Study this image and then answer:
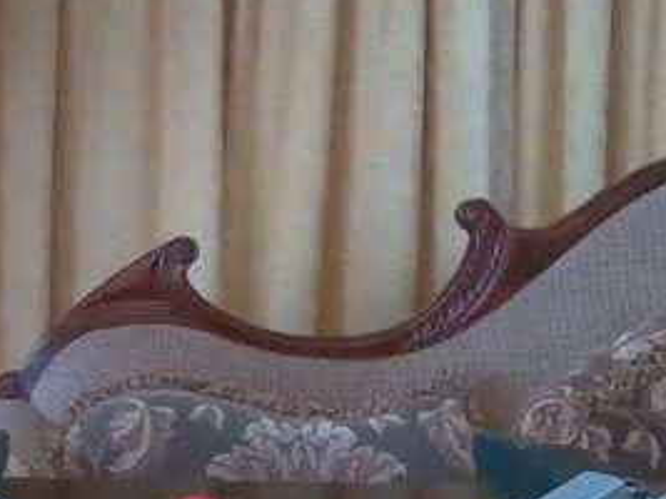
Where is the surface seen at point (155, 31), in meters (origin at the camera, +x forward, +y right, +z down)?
(2.318, -0.425, -0.525)

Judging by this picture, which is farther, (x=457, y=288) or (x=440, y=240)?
(x=440, y=240)

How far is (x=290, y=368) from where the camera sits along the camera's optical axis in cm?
181.7

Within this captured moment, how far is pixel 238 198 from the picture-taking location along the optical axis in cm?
238.4

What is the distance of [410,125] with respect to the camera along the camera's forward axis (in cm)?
239.6

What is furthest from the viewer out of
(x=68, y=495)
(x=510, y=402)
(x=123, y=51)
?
(x=123, y=51)

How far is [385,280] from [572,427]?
33.50 inches

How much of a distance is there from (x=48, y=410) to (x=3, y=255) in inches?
27.86

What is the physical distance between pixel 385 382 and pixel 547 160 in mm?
932

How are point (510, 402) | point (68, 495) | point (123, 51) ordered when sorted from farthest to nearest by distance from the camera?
point (123, 51) → point (510, 402) → point (68, 495)

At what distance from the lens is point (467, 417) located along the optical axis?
1.72 metres

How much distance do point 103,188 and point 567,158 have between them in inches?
44.66

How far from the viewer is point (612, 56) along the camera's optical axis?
2.50m

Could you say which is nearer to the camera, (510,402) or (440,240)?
(510,402)

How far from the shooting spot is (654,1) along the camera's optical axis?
251.6cm

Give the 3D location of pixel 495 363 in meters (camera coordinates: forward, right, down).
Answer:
(1.863, 0.289, 0.206)

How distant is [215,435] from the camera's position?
62.08 inches

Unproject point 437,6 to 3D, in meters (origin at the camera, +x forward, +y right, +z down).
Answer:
(2.394, 0.245, -0.583)

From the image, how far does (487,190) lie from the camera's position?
2374 millimetres

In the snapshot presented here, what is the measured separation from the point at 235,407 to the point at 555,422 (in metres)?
0.51

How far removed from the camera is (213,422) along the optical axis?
1.59 metres

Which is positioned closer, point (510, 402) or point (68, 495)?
point (68, 495)

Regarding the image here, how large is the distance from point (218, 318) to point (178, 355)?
114mm
